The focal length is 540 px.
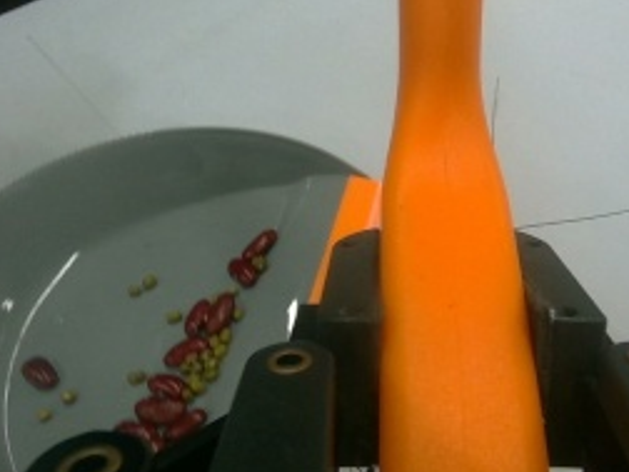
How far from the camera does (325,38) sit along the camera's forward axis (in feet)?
1.076

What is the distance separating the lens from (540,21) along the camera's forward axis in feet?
0.974

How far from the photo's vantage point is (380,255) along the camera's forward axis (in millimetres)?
95

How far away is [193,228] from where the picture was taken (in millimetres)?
250

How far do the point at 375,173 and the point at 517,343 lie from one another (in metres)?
0.176

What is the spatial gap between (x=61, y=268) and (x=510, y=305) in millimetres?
219

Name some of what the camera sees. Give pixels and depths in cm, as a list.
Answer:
- pan [86,245]: 25.4 cm
- orange handle [458,320]: 7.9 cm

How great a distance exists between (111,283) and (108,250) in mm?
19

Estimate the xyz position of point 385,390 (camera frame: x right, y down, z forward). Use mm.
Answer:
(10, 22, 76)

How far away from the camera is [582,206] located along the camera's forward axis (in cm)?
21.1

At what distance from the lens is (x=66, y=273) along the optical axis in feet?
0.818

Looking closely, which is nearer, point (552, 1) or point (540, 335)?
point (540, 335)

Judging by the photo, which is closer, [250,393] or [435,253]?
[250,393]

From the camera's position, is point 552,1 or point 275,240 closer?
point 275,240

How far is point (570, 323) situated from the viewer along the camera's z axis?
7.1cm

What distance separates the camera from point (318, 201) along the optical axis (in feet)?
0.802

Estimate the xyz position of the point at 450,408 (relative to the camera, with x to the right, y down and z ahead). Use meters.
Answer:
(0.018, 0.023, 0.071)
